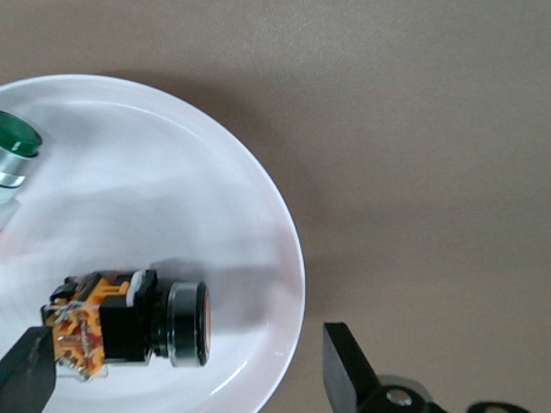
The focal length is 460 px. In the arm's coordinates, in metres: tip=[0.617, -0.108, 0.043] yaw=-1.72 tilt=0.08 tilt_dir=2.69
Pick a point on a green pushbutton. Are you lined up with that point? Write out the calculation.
Green pushbutton: at (12, 134)
Spot straight below the gripper: (192, 298)
Gap right in the image ≈ -0.067 m
Gap up in the image ≈ 0.070 m
Image right, in the arm's axes = (cos(yaw), sin(yaw)) = (cos(-1.72), sin(-1.72)) = (-0.149, -0.989)
Image up, in the arm's axes = (-sin(yaw), cos(yaw)) = (0.989, -0.149)
Move = gap right × image right + gap up × image up = -0.067 × (-0.149, -0.989) + 0.070 × (0.989, -0.149) = (0.079, 0.056) m
Goal = tip + move = (0.617, -0.108) + (0.079, 0.056) = (0.696, -0.052) m
Distance to move = √(0.079² + 0.056²) = 0.097 m
Lined up (within 0.02 m)? 0.097 ≥ 0.02, so no
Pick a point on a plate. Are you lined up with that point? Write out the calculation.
Plate: at (140, 182)
Spot straight below the gripper: (192, 298)
Gap right in the image ≈ -0.023 m
Gap up in the image ≈ 0.045 m
Image right, in the arm's axes = (cos(yaw), sin(yaw)) = (cos(-1.72), sin(-1.72)) = (-0.149, -0.989)
Image up, in the arm's axes = (-sin(yaw), cos(yaw)) = (0.989, -0.149)
Move = gap right × image right + gap up × image up = -0.023 × (-0.149, -0.989) + 0.045 × (0.989, -0.149) = (0.048, 0.016) m
Goal = tip + move = (0.617, -0.108) + (0.048, 0.016) = (0.665, -0.092) m
Distance to move = √(0.048² + 0.016²) = 0.051 m
Lined up (within 0.02 m)? 0.051 ≥ 0.02, so no
